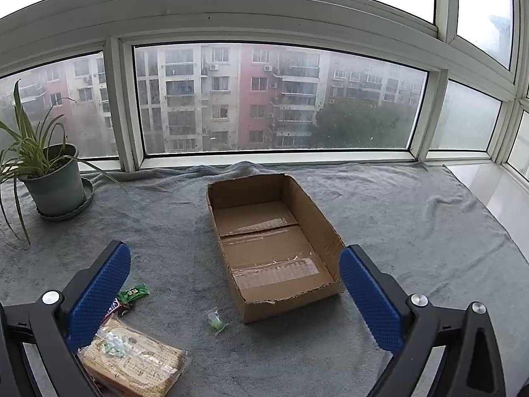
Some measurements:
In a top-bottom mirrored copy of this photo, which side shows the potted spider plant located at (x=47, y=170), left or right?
Left
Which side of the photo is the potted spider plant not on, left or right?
Right
